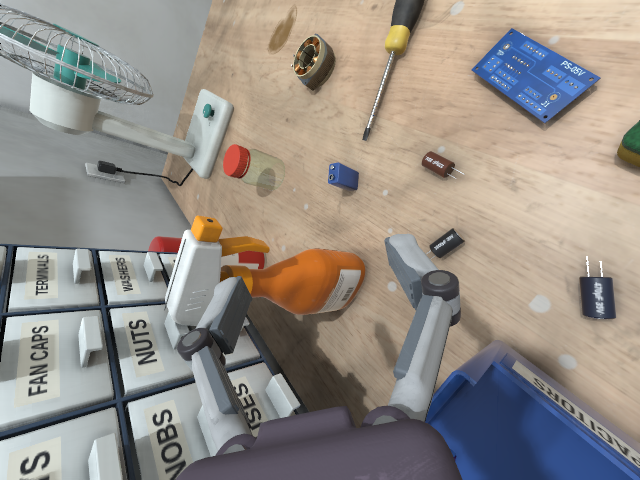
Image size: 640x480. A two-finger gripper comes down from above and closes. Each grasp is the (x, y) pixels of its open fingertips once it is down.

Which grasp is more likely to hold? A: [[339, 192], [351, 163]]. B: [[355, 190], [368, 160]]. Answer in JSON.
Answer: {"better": "A", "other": "slips"}

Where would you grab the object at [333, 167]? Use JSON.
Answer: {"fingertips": [[343, 202], [350, 155]]}

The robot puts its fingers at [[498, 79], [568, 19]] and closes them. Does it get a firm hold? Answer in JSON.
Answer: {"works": false, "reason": "finger_hits_object"}

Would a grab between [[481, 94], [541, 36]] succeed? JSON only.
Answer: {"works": true}

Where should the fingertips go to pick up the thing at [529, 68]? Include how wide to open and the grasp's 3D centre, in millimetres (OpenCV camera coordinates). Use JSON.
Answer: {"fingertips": [[495, 109], [566, 44]], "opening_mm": 66, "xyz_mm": [193, -149, 250]}

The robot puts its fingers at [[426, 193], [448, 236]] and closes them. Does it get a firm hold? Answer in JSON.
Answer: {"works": false, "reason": "finger_hits_object"}

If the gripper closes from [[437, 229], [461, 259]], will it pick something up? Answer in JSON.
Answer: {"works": true}

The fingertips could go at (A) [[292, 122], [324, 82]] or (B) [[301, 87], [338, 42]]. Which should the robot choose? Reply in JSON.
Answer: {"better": "B", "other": "finger_hits_object"}

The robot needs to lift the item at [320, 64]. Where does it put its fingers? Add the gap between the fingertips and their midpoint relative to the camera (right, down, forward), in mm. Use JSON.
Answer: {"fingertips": [[303, 91], [334, 38]], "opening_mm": 87, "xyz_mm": [-3, -281, 436]}

